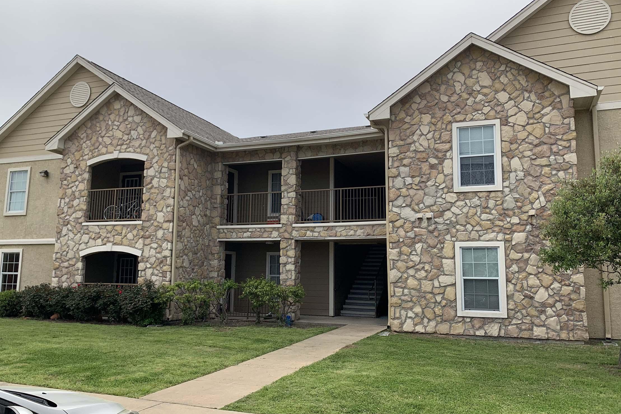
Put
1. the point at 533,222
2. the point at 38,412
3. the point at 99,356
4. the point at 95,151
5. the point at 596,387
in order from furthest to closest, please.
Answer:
the point at 95,151
the point at 533,222
the point at 99,356
the point at 596,387
the point at 38,412

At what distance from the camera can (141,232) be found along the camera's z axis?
1449 centimetres

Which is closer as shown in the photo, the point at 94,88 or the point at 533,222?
the point at 533,222

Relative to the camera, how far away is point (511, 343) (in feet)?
34.9

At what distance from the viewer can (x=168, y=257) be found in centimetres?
1398

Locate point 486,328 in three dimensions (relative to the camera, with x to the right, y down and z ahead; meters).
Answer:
(4.16, 2.88, 11.21)

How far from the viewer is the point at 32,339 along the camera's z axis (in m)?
10.8

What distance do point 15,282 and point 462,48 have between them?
16872mm

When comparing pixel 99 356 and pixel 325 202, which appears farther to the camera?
pixel 325 202

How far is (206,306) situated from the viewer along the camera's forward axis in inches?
554

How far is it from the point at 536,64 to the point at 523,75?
50 centimetres

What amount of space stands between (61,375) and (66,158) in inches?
408

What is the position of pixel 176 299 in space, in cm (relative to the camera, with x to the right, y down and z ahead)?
(-380, 261, 1340)

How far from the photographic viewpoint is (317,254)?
54.8 feet

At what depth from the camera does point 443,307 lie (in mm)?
11590

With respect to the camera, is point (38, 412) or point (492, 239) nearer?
point (38, 412)

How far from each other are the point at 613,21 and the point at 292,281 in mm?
11018

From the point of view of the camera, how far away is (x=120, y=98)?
15482 mm

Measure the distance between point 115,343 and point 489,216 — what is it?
358 inches

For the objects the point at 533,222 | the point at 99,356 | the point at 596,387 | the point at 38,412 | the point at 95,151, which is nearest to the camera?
the point at 38,412

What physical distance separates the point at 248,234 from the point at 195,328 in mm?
3666

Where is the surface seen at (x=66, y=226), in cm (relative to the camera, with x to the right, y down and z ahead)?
(-802, 64, 1559)

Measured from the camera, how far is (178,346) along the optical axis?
33.0 feet
